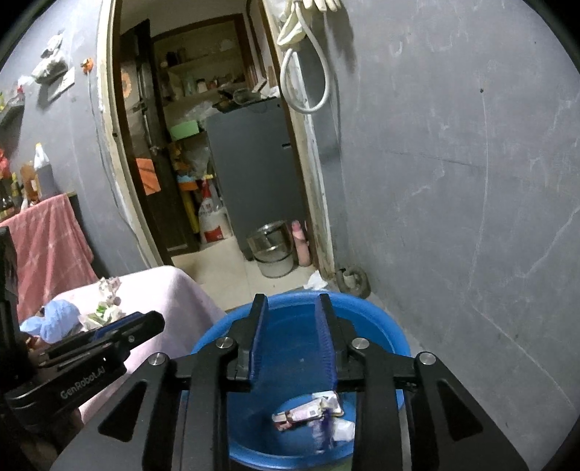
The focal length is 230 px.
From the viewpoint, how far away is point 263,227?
3.764ft

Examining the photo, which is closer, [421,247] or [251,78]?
[421,247]

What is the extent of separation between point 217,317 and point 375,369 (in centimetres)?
39.8

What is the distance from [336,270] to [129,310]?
889 millimetres

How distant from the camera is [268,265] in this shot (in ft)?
3.546

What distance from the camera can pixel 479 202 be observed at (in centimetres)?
30.8

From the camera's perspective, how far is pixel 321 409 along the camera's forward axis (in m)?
0.334

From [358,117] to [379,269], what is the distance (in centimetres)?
53.4

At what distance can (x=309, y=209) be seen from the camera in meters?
0.938

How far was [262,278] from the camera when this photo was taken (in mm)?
1136

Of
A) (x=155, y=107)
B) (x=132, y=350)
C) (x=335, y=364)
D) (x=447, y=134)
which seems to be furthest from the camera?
(x=155, y=107)

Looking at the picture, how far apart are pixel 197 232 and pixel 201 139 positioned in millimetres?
803

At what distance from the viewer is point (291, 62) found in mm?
623

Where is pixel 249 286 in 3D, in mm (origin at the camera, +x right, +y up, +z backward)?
(-205, -254, -1097)

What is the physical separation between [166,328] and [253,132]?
105.4 centimetres

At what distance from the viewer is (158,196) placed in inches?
54.96

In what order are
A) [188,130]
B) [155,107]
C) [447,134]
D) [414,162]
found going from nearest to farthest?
[447,134] < [414,162] < [155,107] < [188,130]

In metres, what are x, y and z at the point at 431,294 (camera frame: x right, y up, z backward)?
(0.385, -0.158, -0.508)

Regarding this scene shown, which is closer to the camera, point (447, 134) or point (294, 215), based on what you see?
point (447, 134)

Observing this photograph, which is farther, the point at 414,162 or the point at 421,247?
the point at 421,247

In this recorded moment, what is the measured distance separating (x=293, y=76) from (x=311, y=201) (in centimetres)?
50.6

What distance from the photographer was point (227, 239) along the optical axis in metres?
1.684

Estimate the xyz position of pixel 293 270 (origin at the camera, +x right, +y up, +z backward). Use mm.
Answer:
(16, -179, -1139)
